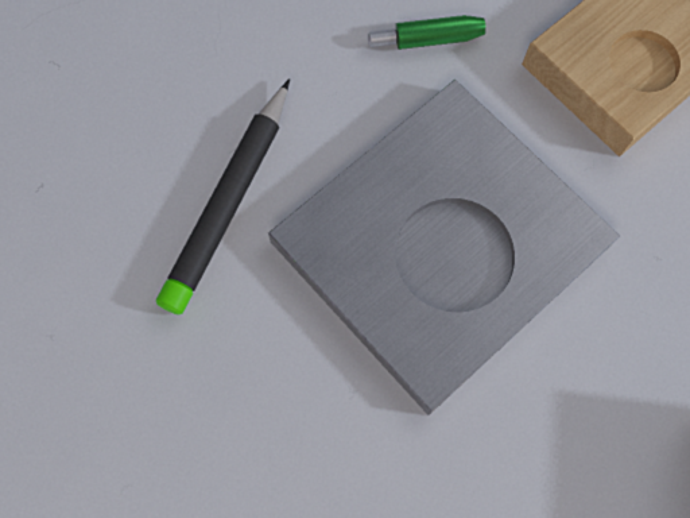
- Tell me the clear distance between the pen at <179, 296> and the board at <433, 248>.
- Roughly 15 mm
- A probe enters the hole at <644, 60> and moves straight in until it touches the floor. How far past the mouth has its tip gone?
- Roughly 5 mm
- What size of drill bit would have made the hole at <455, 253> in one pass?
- Roughly 40 mm
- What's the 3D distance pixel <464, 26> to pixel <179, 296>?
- Roughly 141 mm
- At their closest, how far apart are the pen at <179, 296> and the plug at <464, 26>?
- Roughly 32 mm
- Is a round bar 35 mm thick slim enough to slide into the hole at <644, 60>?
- No
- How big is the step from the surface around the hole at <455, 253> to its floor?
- Roughly 4 mm
